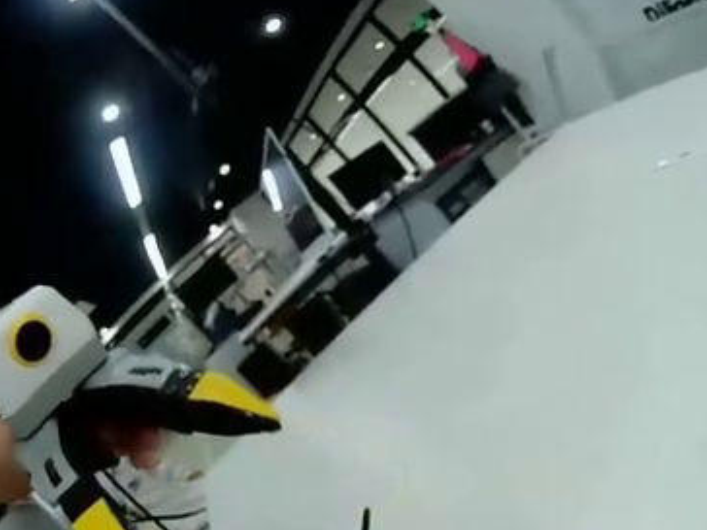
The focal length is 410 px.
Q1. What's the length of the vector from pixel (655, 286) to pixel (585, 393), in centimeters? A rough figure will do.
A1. 9 cm.

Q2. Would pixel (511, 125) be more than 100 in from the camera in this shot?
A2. No.

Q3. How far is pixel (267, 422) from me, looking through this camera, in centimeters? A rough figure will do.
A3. 17 cm.

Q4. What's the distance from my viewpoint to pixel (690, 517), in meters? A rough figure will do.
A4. 0.09 m.

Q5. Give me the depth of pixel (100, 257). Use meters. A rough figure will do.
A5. 3.56 m.

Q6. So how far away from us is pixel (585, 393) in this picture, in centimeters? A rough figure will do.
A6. 18 cm.

